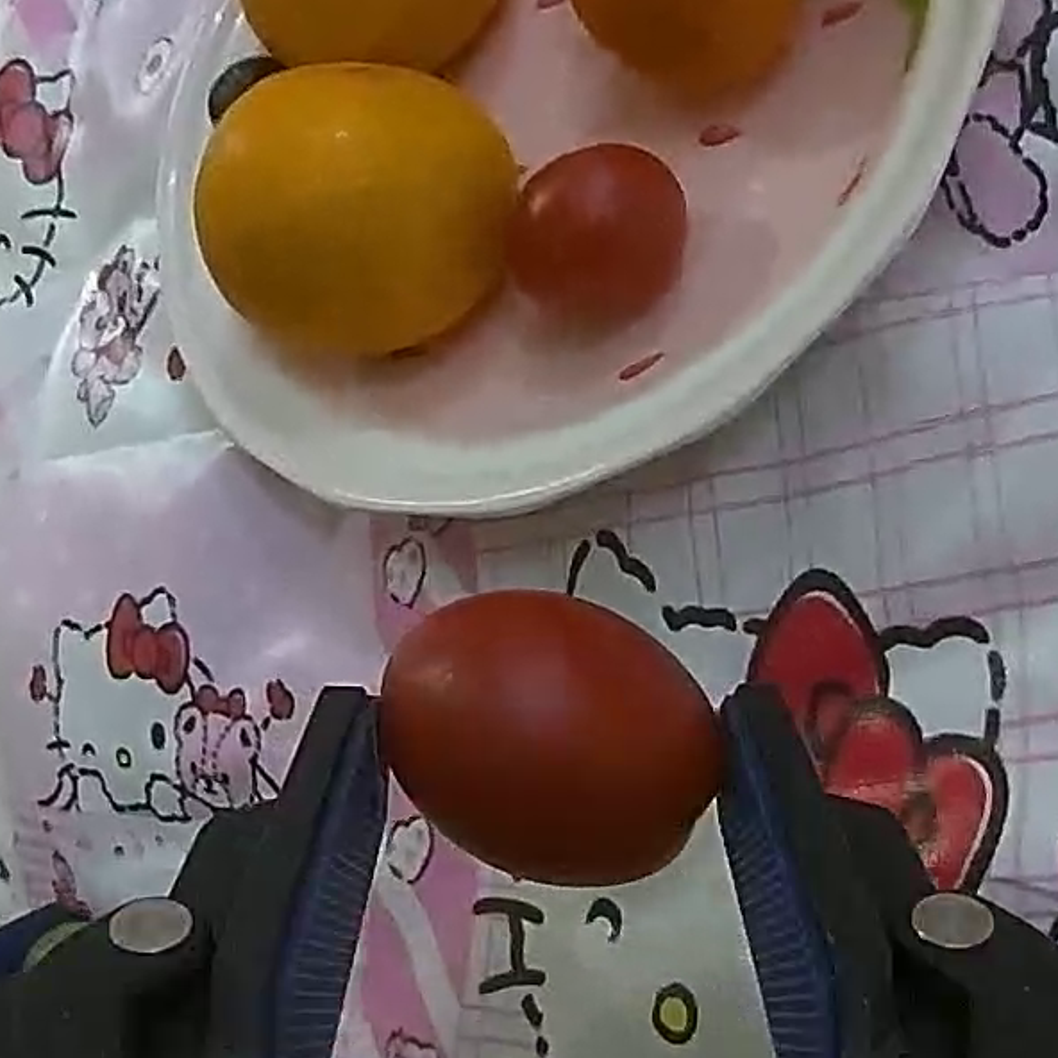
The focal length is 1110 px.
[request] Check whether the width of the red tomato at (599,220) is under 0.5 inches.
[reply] No.
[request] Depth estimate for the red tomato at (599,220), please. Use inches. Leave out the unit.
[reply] 7.3
